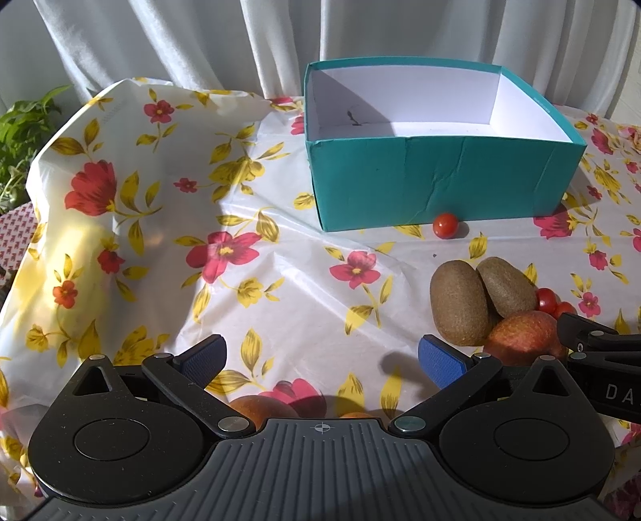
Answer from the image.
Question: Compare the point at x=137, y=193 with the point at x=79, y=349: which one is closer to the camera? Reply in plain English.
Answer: Between the point at x=137, y=193 and the point at x=79, y=349, the one more in the foreground is the point at x=79, y=349.

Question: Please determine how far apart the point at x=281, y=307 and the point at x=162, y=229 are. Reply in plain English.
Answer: Measured in 3D, the distance from the point at x=281, y=307 to the point at x=162, y=229 is 18.9 centimetres.

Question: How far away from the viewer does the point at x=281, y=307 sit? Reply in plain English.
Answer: From the lens, the point at x=281, y=307 is about 26.4 centimetres away.

